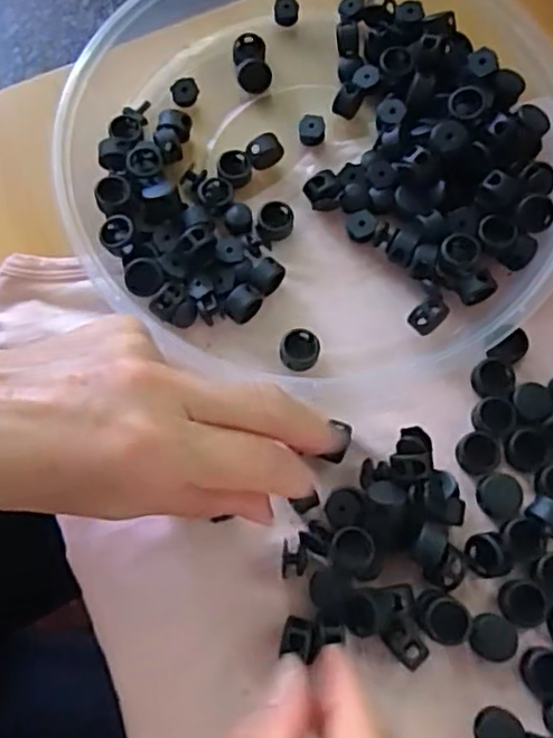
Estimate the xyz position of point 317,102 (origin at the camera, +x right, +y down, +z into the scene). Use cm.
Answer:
(2.1, -13.5, 35.5)

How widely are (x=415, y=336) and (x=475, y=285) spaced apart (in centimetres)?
3.4

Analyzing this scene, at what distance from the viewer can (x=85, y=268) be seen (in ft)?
1.07

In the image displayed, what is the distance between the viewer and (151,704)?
28.9cm

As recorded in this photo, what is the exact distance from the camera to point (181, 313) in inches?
12.40

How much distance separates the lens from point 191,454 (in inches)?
8.83

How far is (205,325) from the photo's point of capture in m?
0.32

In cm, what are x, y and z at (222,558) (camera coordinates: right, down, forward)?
(-2.3, 7.8, 30.3)

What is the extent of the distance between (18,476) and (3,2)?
1.01 meters

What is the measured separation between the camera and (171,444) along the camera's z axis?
0.724 feet

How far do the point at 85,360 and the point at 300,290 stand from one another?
13.1 cm

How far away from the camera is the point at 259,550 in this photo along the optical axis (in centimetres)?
30.4

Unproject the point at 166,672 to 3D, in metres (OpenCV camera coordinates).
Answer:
(-0.044, 0.120, 0.293)

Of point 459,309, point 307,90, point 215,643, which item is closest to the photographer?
point 215,643

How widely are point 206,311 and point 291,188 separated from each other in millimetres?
80

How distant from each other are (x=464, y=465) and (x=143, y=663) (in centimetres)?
15.4

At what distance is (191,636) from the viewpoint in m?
0.30

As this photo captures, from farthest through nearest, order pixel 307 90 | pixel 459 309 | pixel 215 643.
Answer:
pixel 307 90 > pixel 459 309 > pixel 215 643

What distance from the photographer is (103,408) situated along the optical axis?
0.716ft

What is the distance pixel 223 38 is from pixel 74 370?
22.9cm

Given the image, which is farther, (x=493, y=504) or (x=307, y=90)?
(x=307, y=90)

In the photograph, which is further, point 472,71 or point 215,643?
point 472,71

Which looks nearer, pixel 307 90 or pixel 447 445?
pixel 447 445
